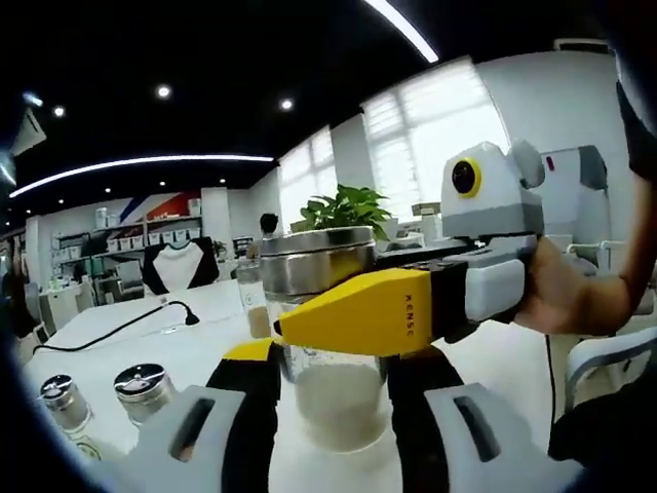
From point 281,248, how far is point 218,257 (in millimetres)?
3127

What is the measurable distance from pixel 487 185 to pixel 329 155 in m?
3.304

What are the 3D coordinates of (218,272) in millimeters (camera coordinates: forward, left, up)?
(1001, 611, -141)

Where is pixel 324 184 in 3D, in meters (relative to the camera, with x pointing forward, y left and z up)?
(3.257, 0.166, 0.946)

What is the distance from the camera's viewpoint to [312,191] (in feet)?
11.448

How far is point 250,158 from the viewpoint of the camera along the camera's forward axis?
11.434 ft

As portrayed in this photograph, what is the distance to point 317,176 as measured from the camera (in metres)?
3.364

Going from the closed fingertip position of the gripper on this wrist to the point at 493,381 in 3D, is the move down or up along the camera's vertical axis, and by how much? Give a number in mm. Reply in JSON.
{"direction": "down", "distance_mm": 77}

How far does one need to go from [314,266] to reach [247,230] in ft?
17.657

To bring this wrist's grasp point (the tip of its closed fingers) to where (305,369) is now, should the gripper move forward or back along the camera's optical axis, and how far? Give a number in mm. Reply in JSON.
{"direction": "back", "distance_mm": 42}

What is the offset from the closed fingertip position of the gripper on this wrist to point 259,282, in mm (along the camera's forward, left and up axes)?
(203, 120, -9)

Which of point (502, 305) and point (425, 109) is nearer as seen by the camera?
point (502, 305)

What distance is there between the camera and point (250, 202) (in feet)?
17.013

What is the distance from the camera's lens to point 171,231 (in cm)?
367.0

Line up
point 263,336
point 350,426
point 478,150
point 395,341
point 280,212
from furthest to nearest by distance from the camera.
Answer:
point 280,212
point 263,336
point 478,150
point 350,426
point 395,341

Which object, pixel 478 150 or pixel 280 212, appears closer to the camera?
pixel 478 150

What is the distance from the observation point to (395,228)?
1.388 m

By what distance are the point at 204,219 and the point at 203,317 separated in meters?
4.646

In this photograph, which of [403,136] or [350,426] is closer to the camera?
[350,426]

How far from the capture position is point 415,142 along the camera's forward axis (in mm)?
2127

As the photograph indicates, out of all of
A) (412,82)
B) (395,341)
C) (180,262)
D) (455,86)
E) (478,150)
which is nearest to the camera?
(395,341)

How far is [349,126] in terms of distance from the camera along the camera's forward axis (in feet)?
8.874

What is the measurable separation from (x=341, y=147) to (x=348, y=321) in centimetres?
315.2

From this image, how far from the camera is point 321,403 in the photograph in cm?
8.2

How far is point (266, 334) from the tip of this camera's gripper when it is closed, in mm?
255

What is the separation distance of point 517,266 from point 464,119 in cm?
241.7

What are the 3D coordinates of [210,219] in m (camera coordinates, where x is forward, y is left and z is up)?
(4.306, 2.831, 0.594)
